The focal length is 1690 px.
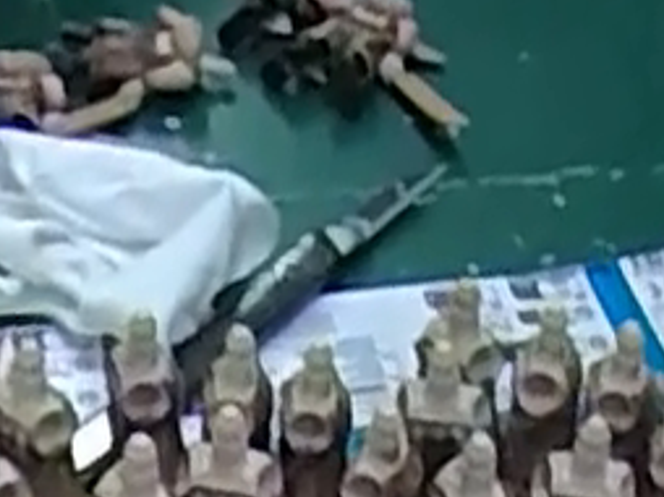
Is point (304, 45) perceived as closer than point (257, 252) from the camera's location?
No

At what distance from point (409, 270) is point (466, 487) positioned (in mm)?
141

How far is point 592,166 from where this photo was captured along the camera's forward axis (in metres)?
0.555

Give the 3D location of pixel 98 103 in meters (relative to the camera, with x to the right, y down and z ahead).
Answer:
(-0.077, -0.048, 0.563)

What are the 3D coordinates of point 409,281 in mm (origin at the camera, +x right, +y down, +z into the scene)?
(23, 10, 505)

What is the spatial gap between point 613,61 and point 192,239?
199 mm

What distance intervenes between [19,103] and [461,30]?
0.168 metres

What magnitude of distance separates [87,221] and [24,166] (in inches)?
0.98

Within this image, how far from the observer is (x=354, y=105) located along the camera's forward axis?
1.897 ft

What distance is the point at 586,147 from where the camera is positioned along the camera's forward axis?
56.1cm

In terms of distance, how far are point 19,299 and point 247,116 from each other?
5.32 inches

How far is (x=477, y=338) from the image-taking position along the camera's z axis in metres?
0.413

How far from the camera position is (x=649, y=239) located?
1.717ft

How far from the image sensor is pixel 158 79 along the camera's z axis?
0.568 meters

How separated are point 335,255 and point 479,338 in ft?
0.332

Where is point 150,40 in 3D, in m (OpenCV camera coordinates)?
(-0.061, -0.070, 0.569)

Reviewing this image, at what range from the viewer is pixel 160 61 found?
0.570 meters

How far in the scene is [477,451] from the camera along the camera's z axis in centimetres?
37.0

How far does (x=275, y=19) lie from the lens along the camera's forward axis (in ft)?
1.975
